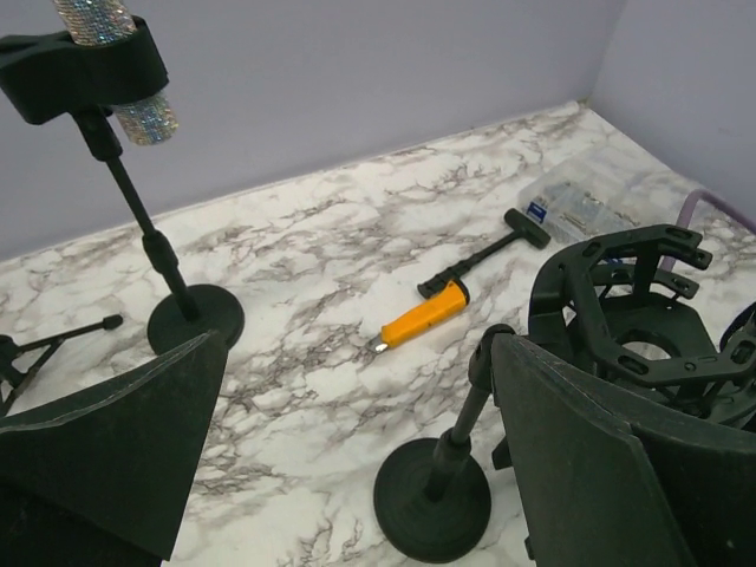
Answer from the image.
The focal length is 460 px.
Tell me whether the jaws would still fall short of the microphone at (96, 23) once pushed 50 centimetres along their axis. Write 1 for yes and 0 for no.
0
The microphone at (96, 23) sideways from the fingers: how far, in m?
Maybe 0.174 metres left.
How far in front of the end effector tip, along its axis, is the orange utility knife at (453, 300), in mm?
264 millimetres from the fingertips.
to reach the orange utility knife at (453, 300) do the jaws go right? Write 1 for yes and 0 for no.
1
